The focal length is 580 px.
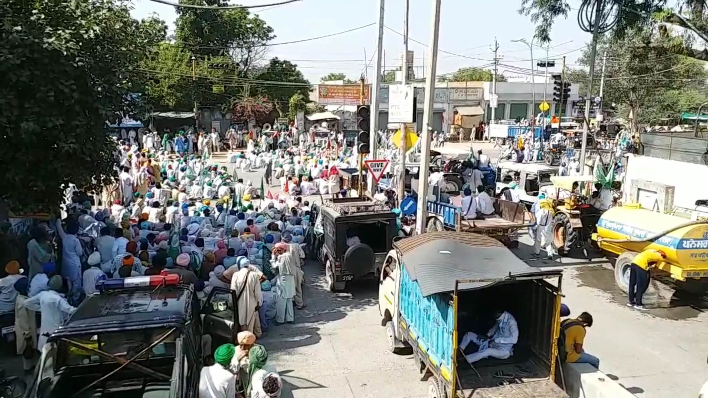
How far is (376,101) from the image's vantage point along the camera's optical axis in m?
16.5

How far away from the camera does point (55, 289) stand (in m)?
8.56

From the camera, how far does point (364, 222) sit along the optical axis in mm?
11203

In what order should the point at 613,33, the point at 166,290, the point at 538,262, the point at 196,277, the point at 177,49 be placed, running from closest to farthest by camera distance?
1. the point at 166,290
2. the point at 196,277
3. the point at 538,262
4. the point at 613,33
5. the point at 177,49

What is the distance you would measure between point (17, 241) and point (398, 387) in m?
7.77

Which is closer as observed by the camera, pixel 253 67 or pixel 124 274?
pixel 124 274

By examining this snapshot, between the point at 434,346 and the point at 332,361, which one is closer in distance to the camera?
the point at 434,346

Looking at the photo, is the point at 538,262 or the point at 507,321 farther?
the point at 538,262

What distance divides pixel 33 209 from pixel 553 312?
7.94 m

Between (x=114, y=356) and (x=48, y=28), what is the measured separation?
534 cm

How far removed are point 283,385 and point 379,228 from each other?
16.6 ft

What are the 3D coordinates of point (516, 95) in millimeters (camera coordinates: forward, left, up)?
(59125, -16604, 10597)

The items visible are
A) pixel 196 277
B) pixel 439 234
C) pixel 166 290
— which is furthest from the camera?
pixel 196 277

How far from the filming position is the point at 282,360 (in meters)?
8.56

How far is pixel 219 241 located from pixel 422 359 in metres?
5.36

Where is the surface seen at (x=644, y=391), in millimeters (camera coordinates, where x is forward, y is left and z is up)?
(7723, -3891, -2578)

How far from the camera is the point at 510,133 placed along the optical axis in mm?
45812

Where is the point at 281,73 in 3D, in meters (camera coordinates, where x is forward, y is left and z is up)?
(48.12, 6.07, 10.47)

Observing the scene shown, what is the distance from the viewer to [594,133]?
38.3m

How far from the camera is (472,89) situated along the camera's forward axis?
180ft

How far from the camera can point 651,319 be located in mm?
10359

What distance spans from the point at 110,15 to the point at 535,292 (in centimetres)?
801

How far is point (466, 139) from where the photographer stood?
53.6 metres
